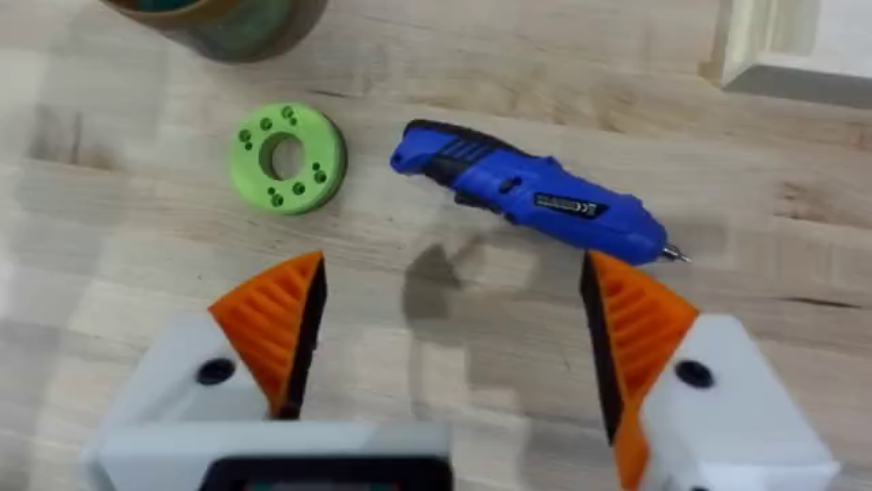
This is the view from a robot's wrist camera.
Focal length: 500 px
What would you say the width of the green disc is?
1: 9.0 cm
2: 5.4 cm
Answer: 1
